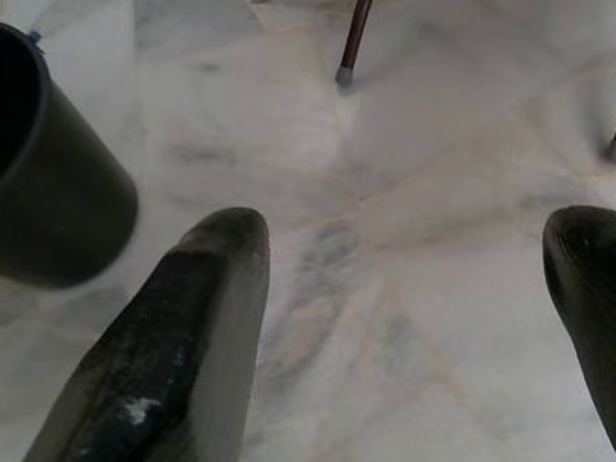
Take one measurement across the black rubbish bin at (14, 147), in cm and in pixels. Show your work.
Real size ≈ 32.6 cm
Edges: (14, 29), (14, 278)
Size in pixels = 278 - 29 = 249 px
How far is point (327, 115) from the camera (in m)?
0.872
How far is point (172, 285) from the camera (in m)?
0.065
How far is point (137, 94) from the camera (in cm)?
93.7
